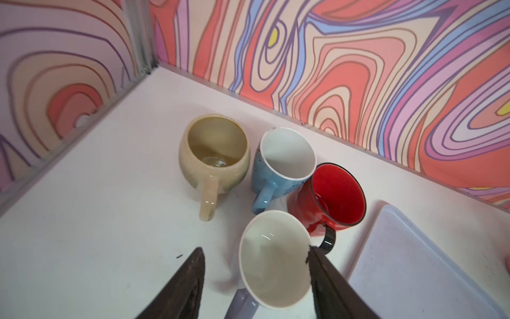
(1) The red mug is on the left or the right of the end effector?
Solution: Right, I think.
(2) How far forward, along the gripper's axis, is the red mug from the tips of the jaws? A rough figure will do.
Solution: Around 187 millimetres forward.
